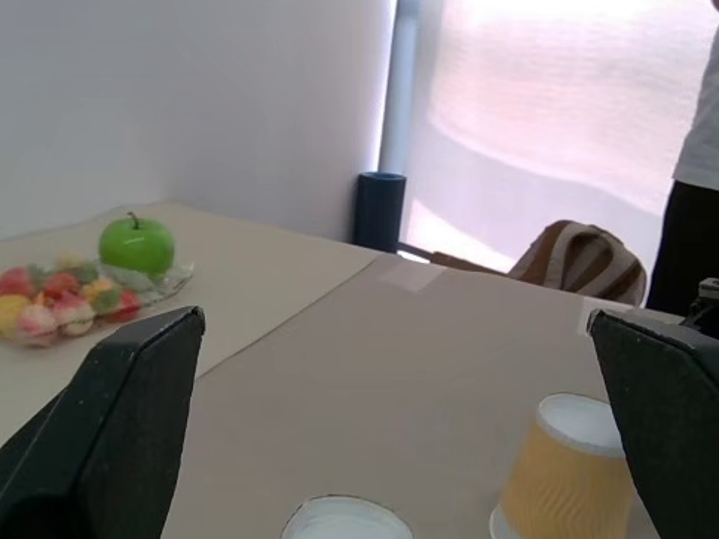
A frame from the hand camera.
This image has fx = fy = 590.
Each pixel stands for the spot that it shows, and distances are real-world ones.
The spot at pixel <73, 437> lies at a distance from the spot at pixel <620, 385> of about 3.1 in.
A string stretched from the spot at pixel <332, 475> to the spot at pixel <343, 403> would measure 3.5 in.
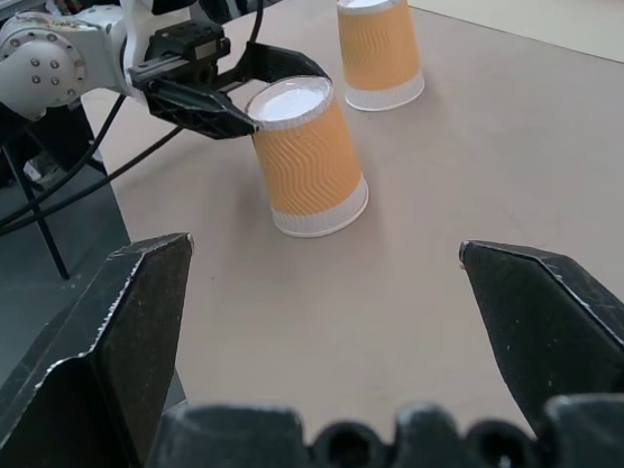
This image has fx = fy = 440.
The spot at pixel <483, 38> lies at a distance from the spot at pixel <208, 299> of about 14.1 in.
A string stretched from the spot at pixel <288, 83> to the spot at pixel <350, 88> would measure 5.2 in.
